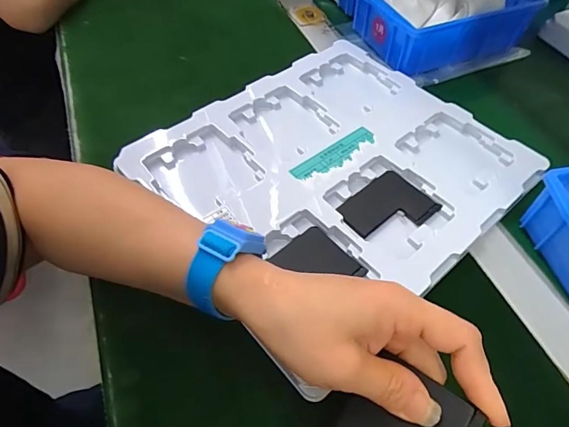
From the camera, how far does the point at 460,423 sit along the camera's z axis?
0.191 meters

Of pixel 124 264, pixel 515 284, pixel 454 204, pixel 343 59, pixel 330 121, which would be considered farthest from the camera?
pixel 343 59

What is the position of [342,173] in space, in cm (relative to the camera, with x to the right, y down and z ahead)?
(5.5, -3.7, 37.2)

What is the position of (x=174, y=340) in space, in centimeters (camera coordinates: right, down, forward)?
(-8.0, 9.3, 29.0)

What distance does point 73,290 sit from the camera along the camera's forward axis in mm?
1045

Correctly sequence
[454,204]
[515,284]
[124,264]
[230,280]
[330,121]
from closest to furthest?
[230,280] < [124,264] < [515,284] < [454,204] < [330,121]

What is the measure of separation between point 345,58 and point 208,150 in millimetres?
215

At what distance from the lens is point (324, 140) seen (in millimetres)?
399

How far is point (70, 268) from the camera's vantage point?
0.934 ft

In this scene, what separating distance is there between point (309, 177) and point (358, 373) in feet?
0.696

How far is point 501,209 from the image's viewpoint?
351 mm

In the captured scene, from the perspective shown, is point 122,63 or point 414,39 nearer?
point 414,39

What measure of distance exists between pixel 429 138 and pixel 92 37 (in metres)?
0.444

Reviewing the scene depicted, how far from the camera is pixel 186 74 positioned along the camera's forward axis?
1.602ft

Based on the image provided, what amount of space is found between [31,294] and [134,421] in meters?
0.969

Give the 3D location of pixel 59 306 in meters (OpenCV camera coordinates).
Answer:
(-0.584, 0.243, 1.030)

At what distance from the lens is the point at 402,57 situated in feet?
1.515

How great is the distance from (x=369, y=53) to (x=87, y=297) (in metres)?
0.922

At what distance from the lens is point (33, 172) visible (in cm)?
28.3

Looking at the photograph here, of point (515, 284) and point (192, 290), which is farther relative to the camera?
point (515, 284)

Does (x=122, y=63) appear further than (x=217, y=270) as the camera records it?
Yes

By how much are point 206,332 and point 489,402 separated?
189mm

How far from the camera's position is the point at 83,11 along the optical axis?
539mm
